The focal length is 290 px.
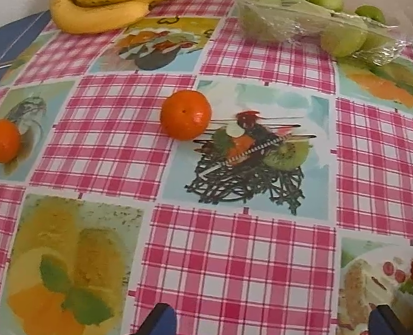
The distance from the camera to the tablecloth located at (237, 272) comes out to 16.3 cm.
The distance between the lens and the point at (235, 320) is 14.9 cm.
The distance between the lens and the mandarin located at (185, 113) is 19.5 cm.
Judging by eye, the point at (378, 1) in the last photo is 27.2 cm from the camera.
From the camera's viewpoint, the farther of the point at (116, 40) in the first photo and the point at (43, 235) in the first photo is the point at (116, 40) in the first photo.
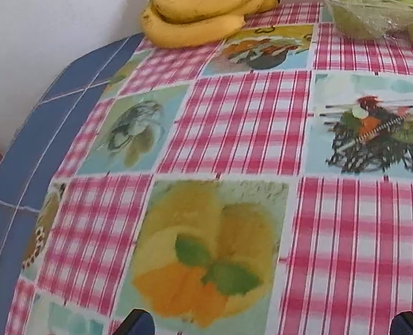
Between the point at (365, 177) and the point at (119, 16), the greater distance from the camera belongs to the point at (119, 16).
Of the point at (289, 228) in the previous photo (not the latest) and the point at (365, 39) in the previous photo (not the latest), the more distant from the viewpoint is the point at (365, 39) in the previous photo (not the latest).
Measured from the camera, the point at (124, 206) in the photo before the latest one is 19.3 cm away.
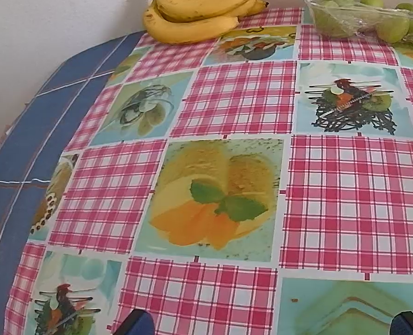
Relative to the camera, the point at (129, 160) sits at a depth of 29.7 cm.
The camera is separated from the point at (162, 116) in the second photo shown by 29.8 cm.
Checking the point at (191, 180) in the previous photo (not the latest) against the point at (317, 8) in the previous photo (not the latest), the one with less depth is the point at (191, 180) in the previous photo (not the latest).
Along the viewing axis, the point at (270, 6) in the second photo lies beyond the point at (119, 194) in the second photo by 11.3 cm.
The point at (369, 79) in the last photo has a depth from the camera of 27.0 cm.
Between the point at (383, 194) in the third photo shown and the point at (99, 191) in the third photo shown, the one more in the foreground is the point at (383, 194) in the third photo shown.
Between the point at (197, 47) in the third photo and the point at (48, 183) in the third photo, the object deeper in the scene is the point at (197, 47) in the third photo.
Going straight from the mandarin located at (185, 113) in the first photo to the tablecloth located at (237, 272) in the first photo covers 11.1 cm.
